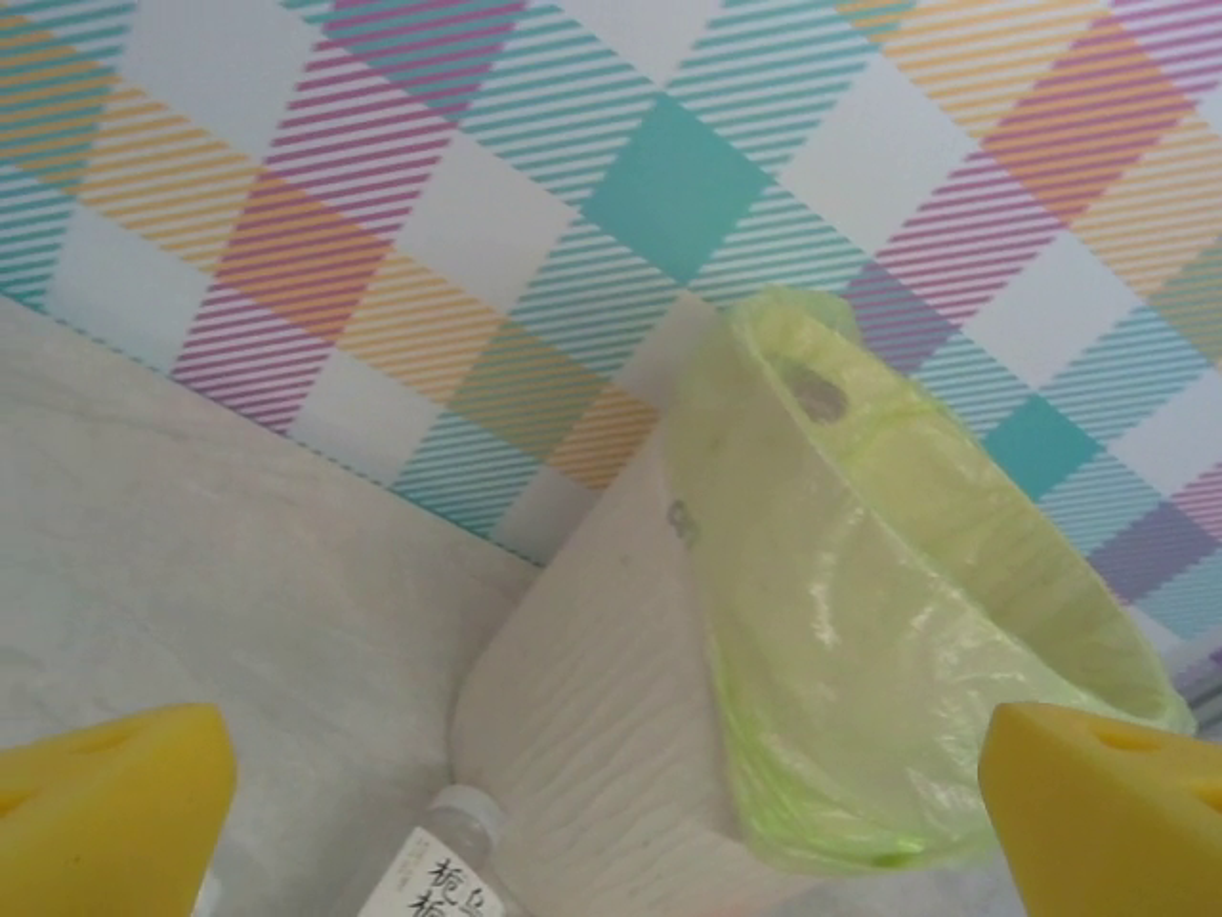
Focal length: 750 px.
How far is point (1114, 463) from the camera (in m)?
0.59
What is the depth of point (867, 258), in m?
0.49
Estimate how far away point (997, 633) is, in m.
0.24
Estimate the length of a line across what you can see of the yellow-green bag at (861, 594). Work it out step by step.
Actual span ≈ 20.9 cm
Opposite edges: (710, 332), (980, 798)
Span in pixels = √((980 - 710)² + (798 - 332)²) = 539 px
